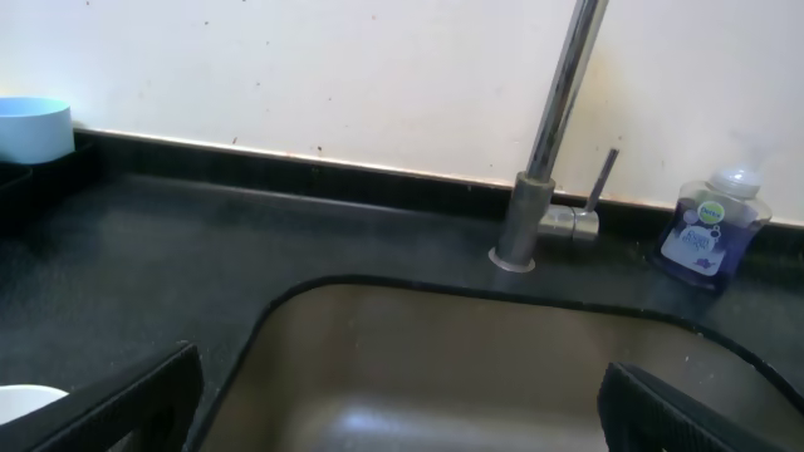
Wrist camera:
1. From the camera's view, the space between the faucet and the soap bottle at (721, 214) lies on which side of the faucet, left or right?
right
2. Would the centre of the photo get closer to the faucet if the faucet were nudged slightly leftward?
yes
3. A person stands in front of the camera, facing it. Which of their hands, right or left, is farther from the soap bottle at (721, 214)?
right
